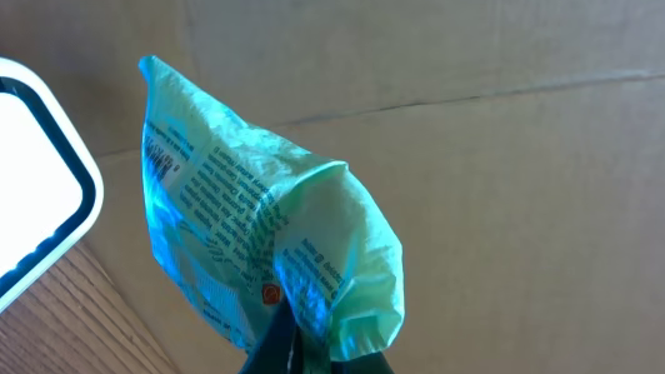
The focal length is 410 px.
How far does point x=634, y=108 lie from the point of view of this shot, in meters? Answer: 0.232 m
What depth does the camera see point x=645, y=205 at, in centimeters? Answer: 27.3 cm
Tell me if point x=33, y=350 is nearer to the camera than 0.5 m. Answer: yes
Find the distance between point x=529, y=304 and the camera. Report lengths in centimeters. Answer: 33.7 cm
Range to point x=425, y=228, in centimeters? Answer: 29.3 cm
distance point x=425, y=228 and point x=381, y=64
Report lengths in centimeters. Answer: 12.6 cm
